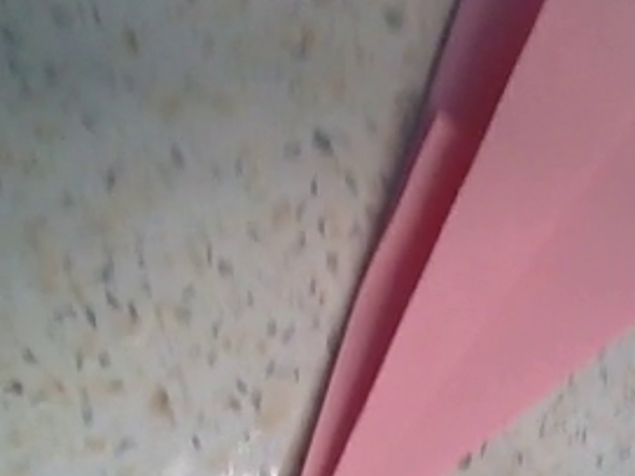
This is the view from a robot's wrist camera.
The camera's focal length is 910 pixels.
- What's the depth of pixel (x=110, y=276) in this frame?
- roughly 5.8 in
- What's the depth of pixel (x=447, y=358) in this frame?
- roughly 7.2 in
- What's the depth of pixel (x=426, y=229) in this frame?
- roughly 6.9 in
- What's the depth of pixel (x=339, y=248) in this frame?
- roughly 6.6 in
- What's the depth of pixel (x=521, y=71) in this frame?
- roughly 7.1 in
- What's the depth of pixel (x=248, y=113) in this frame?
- roughly 6.1 in
